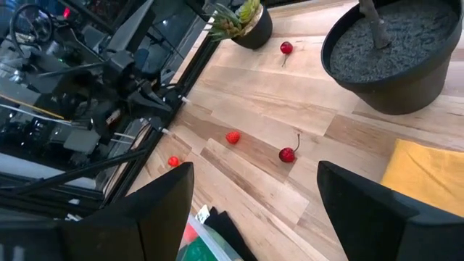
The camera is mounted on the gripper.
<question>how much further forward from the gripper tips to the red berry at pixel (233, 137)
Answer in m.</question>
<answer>0.313m more.</answer>
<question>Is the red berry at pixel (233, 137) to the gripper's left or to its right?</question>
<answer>Should be left.</answer>
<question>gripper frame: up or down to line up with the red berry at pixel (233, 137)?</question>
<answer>You'd move down.</answer>
